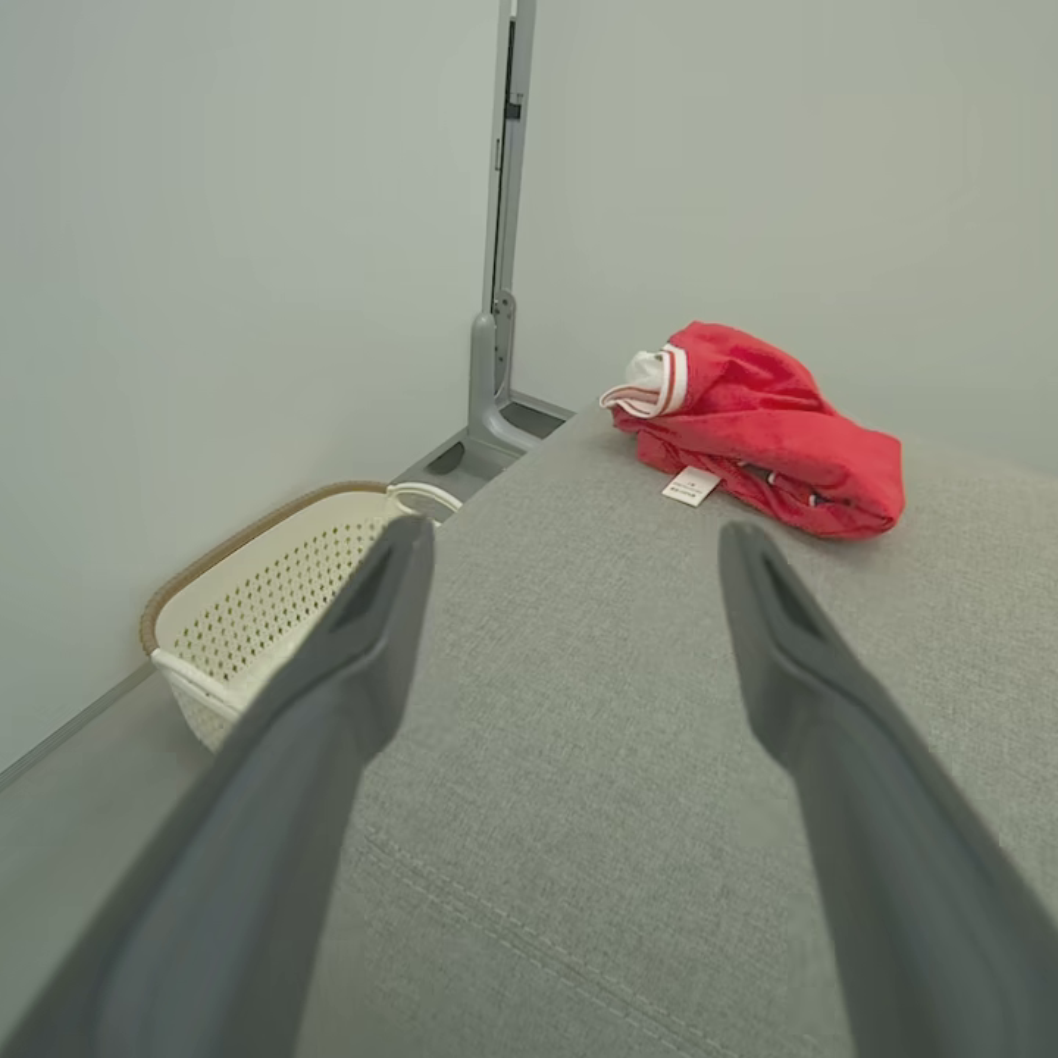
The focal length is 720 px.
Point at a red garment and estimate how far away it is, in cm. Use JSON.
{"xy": [725, 409], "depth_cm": 44.2}
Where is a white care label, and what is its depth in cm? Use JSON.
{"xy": [692, 482], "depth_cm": 45.5}
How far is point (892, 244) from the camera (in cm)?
81.6
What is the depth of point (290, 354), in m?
0.67
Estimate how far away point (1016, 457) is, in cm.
85.0
